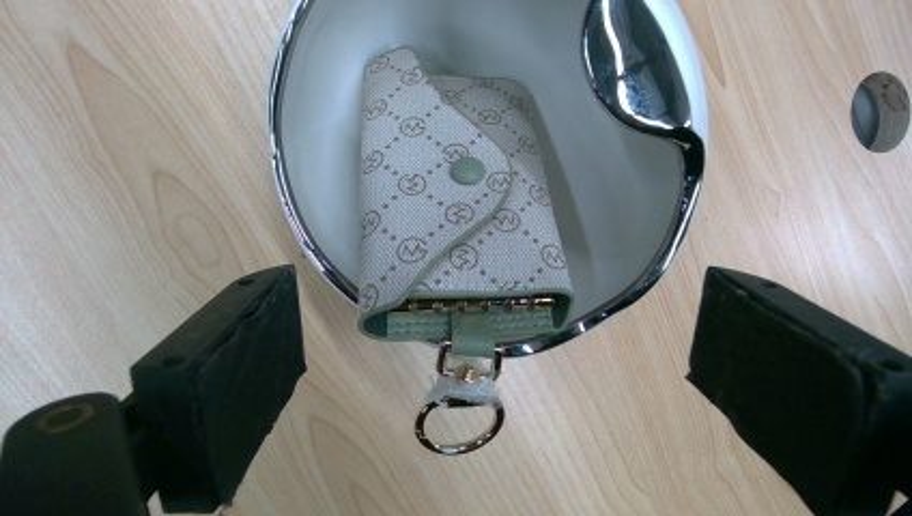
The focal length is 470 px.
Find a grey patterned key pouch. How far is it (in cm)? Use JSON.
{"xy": [463, 287], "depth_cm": 13.1}
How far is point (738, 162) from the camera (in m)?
0.266
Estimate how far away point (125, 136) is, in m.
0.190
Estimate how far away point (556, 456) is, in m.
0.248
